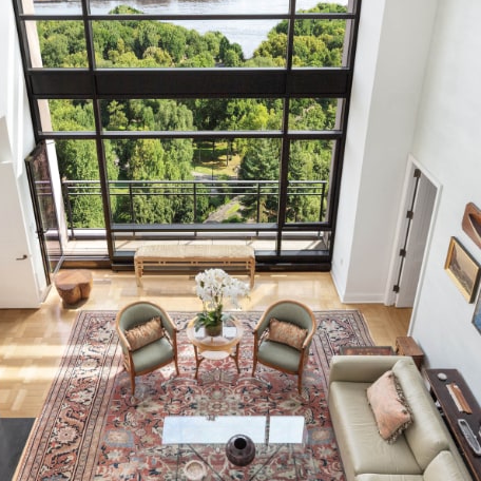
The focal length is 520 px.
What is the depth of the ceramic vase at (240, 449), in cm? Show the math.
Edges: (240, 435), (240, 467)
Actual span: about 27.3 cm
Span in the image = 467 - 435 = 32 px
Distance = focal length * actual span / span in the image = 520 * 27.3 / 32 = 443.6 cm
